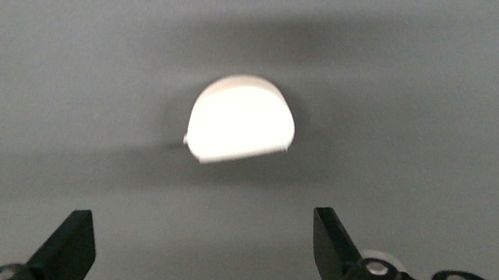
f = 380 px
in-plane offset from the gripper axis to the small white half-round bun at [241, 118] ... right: 18 millimeters, up: 39 millimeters
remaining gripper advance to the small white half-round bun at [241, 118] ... 71 millimeters
